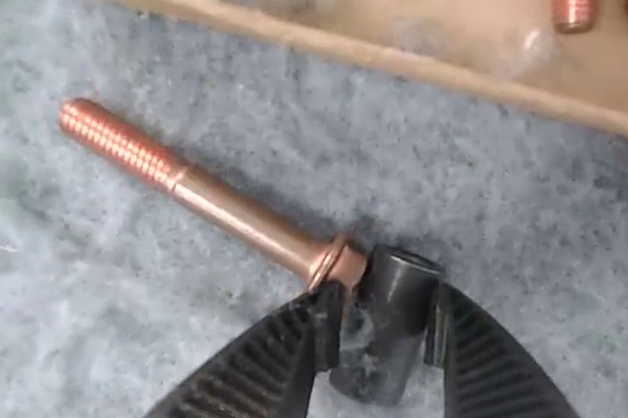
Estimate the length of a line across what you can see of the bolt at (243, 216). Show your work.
True size ≈ 7.4 cm
Edge pixels: (60, 118), (360, 279)
Size in pixels = √((360 − 60)² + (279 − 118)²) = 340 px
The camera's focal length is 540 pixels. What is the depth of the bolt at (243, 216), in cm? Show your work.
Distance from the camera = focal length × true size / size in pixels = 540 × 7.4 / 340 = 11.8 cm
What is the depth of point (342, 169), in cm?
12.8
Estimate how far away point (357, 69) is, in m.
0.125
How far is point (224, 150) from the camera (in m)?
0.125
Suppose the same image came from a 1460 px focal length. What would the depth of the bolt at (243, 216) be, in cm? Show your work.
Distance from the camera = focal length × true size / size in pixels = 1460 × 7.4 / 340 = 31.8 cm
